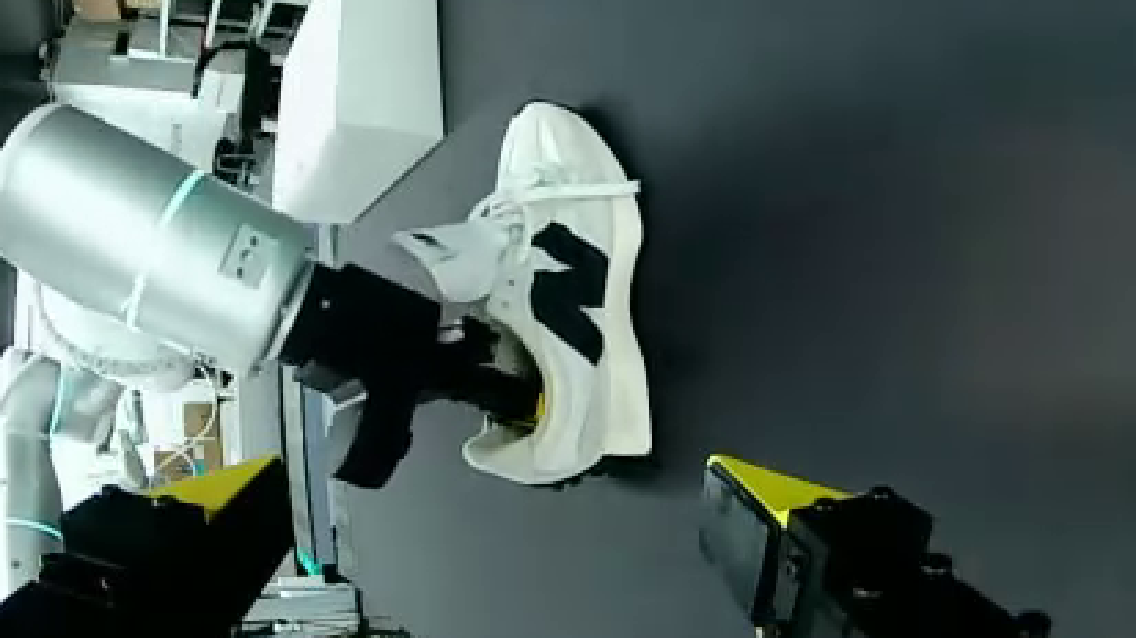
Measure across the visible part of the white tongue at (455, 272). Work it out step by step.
True span ≈ 5.0 cm
Opposite edges: (448, 227), (460, 300)
Span in the image = sqrt((460 - 448)^2 + (300 - 227)^2) = 74 px
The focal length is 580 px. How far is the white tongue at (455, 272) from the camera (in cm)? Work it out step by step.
Depth = focal length * true span / span in the image = 580 * 5.0 / 74 = 39.2 cm
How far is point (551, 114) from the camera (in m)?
0.43
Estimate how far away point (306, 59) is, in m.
0.81
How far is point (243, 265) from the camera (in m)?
0.27
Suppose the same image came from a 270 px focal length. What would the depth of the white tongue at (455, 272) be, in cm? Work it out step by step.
Depth = focal length * true span / span in the image = 270 * 5.0 / 74 = 18.2 cm
